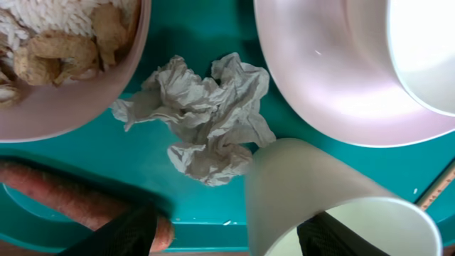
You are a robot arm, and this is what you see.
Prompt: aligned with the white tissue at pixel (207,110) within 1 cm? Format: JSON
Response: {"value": false}

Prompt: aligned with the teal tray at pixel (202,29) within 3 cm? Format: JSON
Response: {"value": false}

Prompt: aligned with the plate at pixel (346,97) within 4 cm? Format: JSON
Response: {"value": false}

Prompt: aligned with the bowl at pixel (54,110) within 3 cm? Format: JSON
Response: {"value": false}

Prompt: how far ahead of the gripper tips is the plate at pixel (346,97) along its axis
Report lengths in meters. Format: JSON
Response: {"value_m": 0.069}

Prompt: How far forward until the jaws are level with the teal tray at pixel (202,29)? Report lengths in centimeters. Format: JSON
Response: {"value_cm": 6.4}

